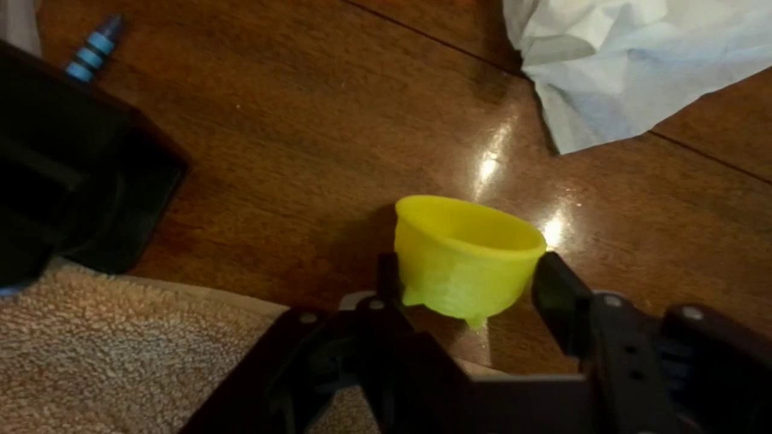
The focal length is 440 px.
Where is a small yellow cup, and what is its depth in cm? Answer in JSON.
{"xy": [464, 264], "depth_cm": 14.1}
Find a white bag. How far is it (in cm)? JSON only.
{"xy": [633, 72], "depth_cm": 21.0}
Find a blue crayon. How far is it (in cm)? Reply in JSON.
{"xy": [92, 53], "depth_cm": 17.2}
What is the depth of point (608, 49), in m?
0.199
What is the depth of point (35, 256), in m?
0.107
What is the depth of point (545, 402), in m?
0.090
